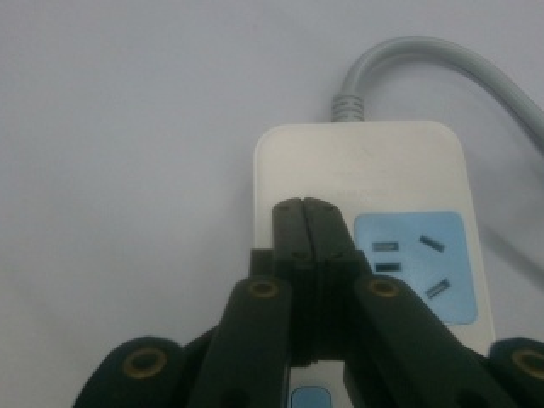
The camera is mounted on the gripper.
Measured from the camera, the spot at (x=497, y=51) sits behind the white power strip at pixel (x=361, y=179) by five centimetres.
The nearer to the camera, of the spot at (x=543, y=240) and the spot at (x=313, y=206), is the spot at (x=313, y=206).
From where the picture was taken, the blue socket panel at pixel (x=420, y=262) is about eleven centimetres away.
